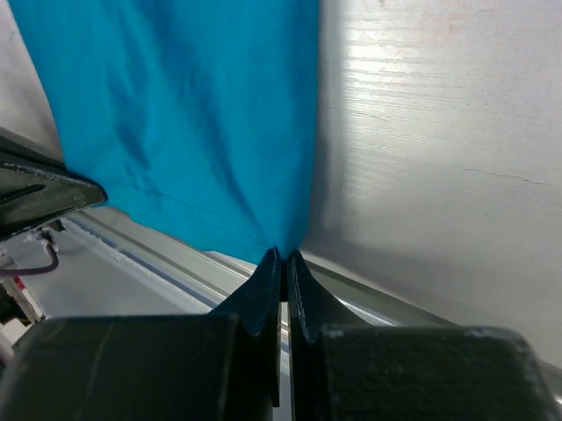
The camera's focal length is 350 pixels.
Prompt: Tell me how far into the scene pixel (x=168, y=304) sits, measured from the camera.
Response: 28.8 centimetres

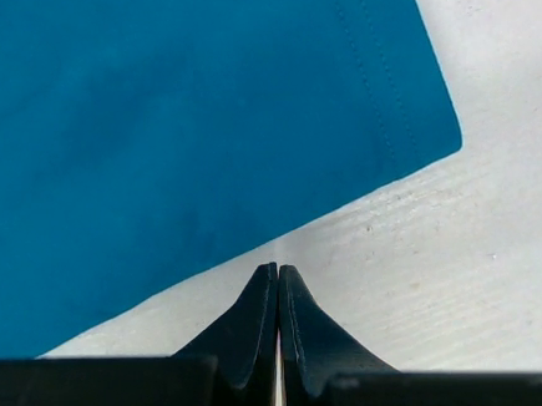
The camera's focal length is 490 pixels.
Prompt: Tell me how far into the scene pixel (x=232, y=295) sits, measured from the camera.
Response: 16.7 centimetres

